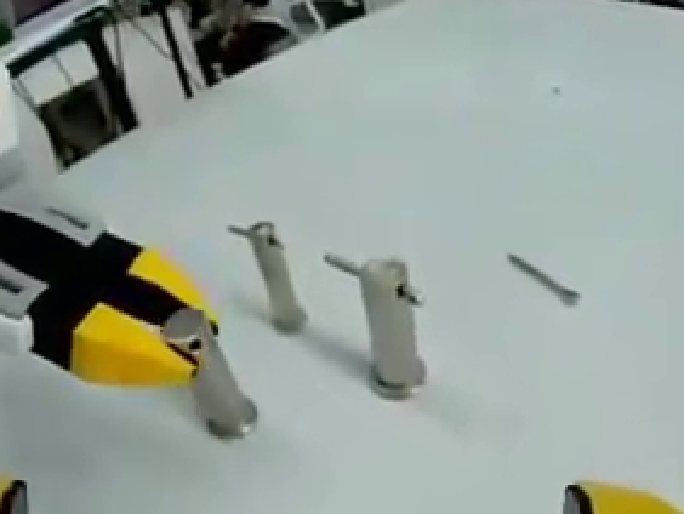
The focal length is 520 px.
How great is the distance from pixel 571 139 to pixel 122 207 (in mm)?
404

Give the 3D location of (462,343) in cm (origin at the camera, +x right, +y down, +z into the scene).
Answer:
(6.0, 4.2, 24.8)

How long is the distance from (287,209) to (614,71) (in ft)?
1.39

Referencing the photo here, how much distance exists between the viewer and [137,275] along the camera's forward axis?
0.21 m

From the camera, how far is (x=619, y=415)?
0.637ft

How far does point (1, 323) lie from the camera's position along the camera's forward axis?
0.16 meters

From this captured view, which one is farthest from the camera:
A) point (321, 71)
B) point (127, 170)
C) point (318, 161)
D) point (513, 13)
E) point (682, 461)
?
point (513, 13)

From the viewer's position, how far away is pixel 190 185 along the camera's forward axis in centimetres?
45.4

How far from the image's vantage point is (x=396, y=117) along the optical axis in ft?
1.60

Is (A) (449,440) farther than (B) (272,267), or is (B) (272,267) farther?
(B) (272,267)

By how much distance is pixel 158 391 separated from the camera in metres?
0.25

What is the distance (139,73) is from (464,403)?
7.293ft

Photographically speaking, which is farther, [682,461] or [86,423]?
[86,423]

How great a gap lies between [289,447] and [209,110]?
1.698 ft

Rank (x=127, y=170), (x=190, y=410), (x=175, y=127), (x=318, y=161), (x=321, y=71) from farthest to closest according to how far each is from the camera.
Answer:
1. (x=321, y=71)
2. (x=175, y=127)
3. (x=127, y=170)
4. (x=318, y=161)
5. (x=190, y=410)

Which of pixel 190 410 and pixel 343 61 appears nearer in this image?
pixel 190 410

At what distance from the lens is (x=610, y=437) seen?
0.613 ft

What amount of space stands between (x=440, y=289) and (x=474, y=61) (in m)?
0.43

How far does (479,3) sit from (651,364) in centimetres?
89.1

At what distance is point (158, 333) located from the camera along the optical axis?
0.19 metres

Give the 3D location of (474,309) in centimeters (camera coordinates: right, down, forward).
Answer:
(7.0, 2.7, 26.4)

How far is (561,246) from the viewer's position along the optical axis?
0.953 feet

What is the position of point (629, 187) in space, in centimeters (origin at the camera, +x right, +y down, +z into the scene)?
(20.8, -4.9, 32.7)
